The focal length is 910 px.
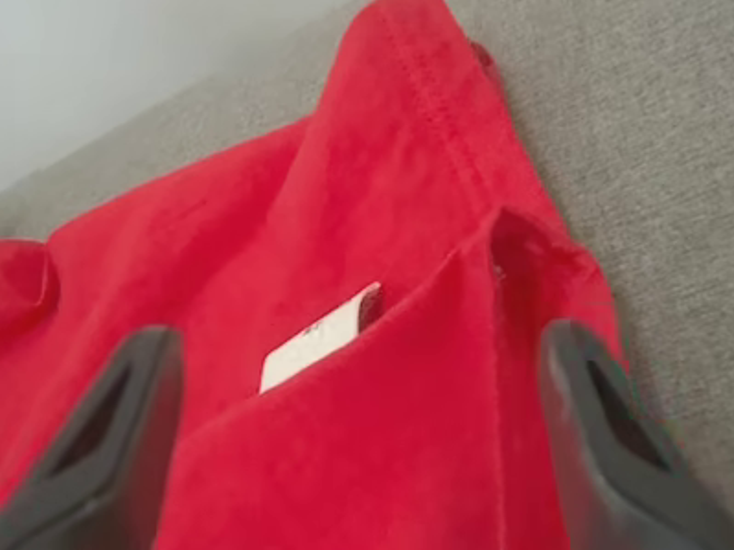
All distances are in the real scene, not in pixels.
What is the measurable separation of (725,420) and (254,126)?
0.631 ft

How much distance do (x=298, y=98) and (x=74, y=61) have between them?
0.22 m

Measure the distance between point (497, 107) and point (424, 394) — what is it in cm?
7.2

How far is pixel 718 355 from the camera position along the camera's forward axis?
15.5 centimetres

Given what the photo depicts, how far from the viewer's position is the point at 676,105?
19.2 centimetres

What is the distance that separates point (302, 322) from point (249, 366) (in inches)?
0.61

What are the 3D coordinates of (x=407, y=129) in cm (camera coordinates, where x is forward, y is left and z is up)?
(20.7, -0.9, 3.3)

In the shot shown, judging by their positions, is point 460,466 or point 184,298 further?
point 184,298

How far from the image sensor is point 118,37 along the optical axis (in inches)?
17.83

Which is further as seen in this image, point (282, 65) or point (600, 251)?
point (282, 65)

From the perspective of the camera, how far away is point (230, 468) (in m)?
0.17

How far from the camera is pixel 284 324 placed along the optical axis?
20.8 centimetres

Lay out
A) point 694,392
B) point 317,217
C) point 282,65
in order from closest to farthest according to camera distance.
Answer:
point 694,392 → point 317,217 → point 282,65

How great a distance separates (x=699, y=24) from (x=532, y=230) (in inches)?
2.90

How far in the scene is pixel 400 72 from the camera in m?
0.21

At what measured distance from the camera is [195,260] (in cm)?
23.9

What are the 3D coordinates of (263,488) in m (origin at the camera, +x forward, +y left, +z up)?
(0.166, 0.019, -0.039)

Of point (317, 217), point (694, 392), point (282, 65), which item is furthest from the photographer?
point (282, 65)

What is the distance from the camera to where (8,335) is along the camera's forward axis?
0.889 feet

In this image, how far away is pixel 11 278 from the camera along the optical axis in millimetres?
273

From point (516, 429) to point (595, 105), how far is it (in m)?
0.09

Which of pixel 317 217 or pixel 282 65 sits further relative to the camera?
pixel 282 65

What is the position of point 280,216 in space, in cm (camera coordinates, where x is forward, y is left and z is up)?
(22.4, 2.1, 1.4)
